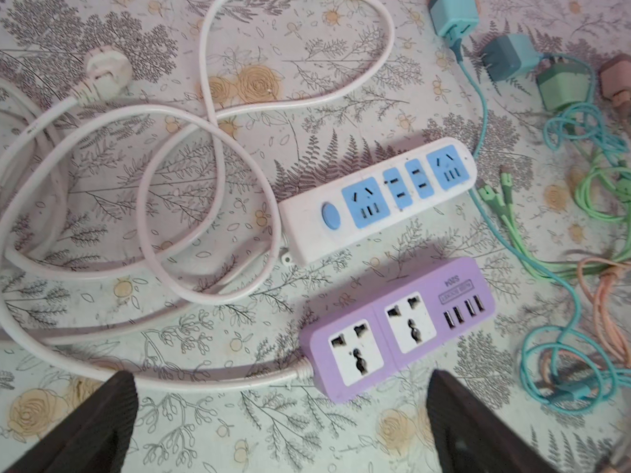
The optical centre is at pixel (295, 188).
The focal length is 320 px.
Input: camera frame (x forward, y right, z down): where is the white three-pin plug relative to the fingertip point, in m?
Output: (0.149, -0.137, -0.147)
